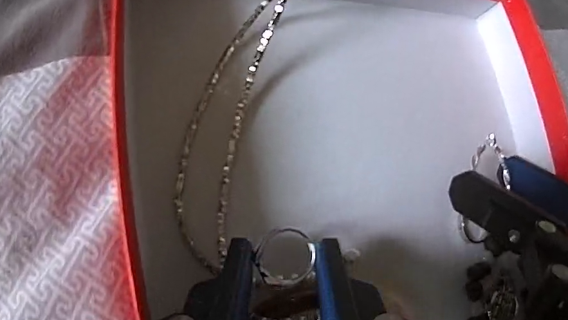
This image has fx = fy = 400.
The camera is 13.1 centimeters above the bed.
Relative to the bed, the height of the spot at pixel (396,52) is 0.0 centimeters.
